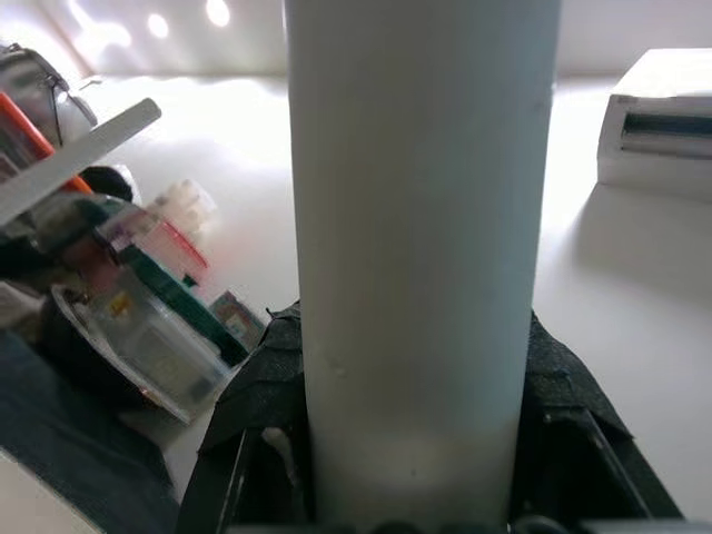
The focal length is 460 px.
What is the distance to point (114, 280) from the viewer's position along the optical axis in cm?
96.7

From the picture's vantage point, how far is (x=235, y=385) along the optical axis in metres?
0.068

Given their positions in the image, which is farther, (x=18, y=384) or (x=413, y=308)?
(x=18, y=384)

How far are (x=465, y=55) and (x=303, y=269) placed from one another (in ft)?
0.110

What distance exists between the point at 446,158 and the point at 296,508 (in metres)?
0.051

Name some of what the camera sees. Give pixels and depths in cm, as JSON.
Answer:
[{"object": "tube", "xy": [417, 224], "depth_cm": 5.4}]

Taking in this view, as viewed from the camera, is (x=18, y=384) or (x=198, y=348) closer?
(x=18, y=384)

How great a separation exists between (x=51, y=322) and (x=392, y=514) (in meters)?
1.016

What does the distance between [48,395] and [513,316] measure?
38.12 inches

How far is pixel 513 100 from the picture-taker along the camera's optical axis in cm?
5.7

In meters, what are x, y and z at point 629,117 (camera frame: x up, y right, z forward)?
(0.348, 0.627, 1.050)

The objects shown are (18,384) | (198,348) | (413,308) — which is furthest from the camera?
(198,348)

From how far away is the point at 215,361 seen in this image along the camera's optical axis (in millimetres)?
1048

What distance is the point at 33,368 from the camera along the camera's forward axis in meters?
0.811

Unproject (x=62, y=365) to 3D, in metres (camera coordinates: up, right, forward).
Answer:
(-0.194, -0.582, 0.880)

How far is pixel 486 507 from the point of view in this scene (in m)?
0.063

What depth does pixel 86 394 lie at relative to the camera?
0.895m

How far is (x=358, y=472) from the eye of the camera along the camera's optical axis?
61 mm
